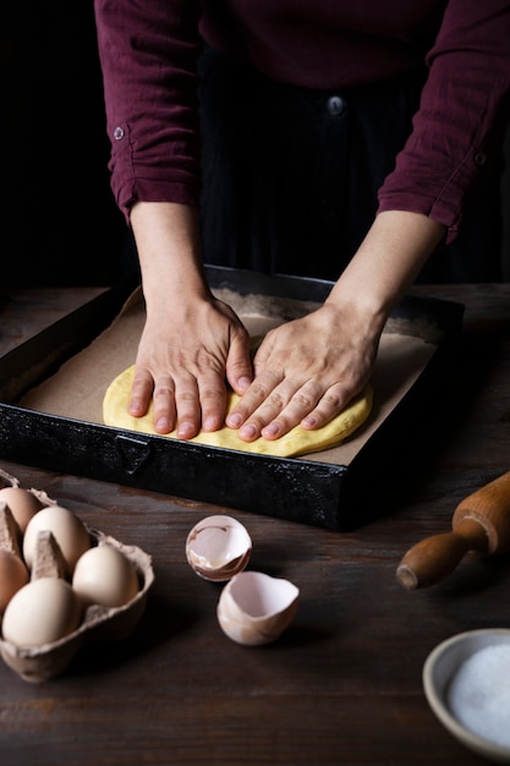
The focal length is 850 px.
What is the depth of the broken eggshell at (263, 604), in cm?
86.8
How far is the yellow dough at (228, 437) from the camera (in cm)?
122.3
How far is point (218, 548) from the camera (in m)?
0.97
